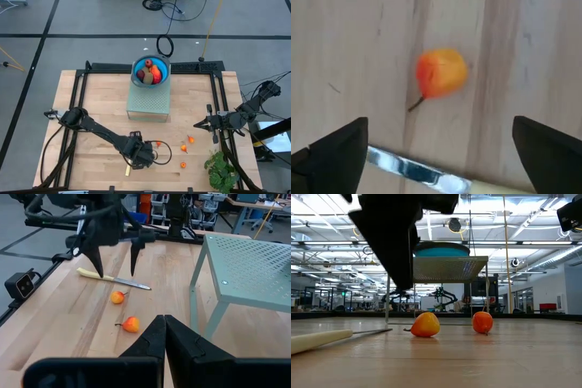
In the gripper's camera frame, the direction toward the orange fruit @ <439, 72> is up.
The distance separating the knife @ <416, 168> from the fingertips is 6.7 cm.
The distance from the camera to the orange fruit @ <439, 72> is 13.5 cm.
